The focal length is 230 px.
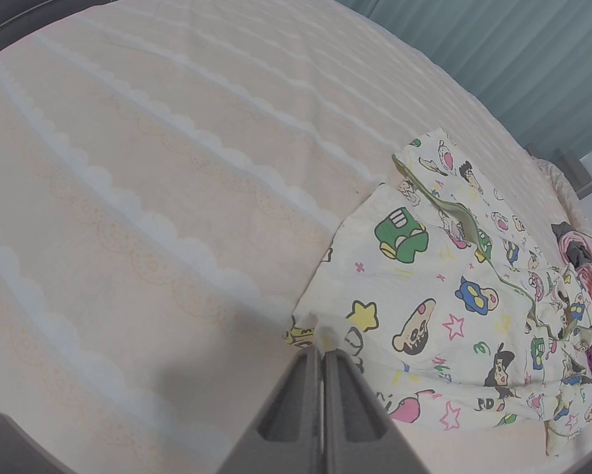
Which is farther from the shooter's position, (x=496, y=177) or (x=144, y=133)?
(x=496, y=177)

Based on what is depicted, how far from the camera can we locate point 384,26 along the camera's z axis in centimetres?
95.2

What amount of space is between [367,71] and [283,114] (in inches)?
10.77

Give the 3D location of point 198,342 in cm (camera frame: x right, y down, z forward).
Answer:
(-4.9, 5.2, 10.7)

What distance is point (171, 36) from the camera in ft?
0.721

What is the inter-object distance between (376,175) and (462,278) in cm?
13.3

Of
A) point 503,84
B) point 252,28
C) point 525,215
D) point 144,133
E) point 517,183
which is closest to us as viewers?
point 144,133

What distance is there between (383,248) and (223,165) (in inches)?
5.29

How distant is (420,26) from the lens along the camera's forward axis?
2.863ft

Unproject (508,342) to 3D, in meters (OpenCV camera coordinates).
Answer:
(0.213, 0.111, 0.167)

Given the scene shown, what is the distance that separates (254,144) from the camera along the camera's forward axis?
180 millimetres

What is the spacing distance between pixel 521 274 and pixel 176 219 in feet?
1.189

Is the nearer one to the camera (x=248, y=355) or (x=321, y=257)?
(x=248, y=355)

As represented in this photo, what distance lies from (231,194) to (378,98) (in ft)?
0.968

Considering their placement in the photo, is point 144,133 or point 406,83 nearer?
point 144,133

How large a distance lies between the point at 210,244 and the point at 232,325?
47 millimetres

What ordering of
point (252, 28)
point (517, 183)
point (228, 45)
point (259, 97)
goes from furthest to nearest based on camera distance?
point (517, 183) → point (252, 28) → point (228, 45) → point (259, 97)

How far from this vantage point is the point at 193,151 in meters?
0.157

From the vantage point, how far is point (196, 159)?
0.156 metres

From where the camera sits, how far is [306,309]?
132 millimetres

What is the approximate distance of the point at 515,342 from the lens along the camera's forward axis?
16.6cm

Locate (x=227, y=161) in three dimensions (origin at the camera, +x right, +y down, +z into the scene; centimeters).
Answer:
(-5.1, -5.5, 16.4)

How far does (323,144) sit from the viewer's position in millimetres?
209
